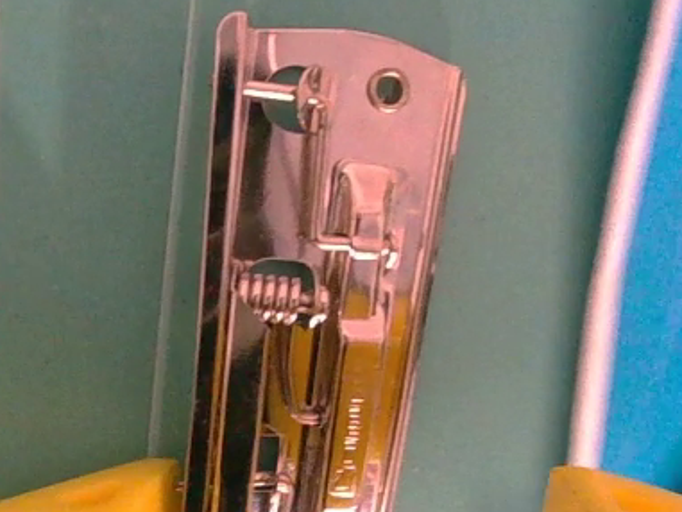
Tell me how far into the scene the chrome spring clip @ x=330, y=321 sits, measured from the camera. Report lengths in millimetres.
85 mm from the camera.
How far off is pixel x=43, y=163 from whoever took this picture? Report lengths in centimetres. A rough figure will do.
Looks like 8 cm.
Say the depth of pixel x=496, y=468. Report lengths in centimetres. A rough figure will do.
Looks like 11 cm.
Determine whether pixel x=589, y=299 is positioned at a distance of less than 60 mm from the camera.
No.
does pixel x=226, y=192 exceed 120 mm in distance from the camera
No.
